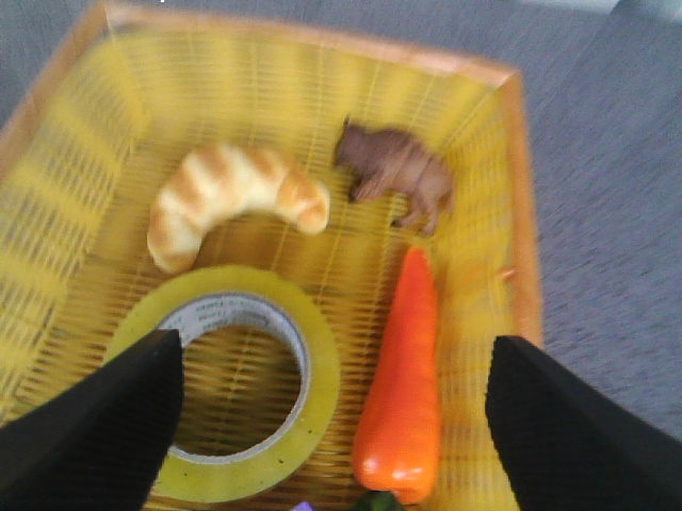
- Of the two, the point at (227, 386) and the point at (568, 138), which one is farther back?
- The point at (568, 138).
- Which one is closer to the lens, the point at (230, 212) or the point at (31, 31), in this image?
- The point at (230, 212).
- What's the straight distance from the point at (215, 21) over to the point at (568, 138)? No need to be exact. Write numbers in words.
- Twenty-seven centimetres.
- What distance is the point at (404, 190) from the camera at? No need to be exact. Write numbers in words.
- Thirty-four centimetres.
- Work out how far the point at (404, 190) is from the point at (245, 234). No need to be exact. Write numbers in words.
- Eleven centimetres.
- how far away is the point at (215, 21) from the camera in this shot
No need to be exact. Write numbers in words.
- Thirty-four centimetres.
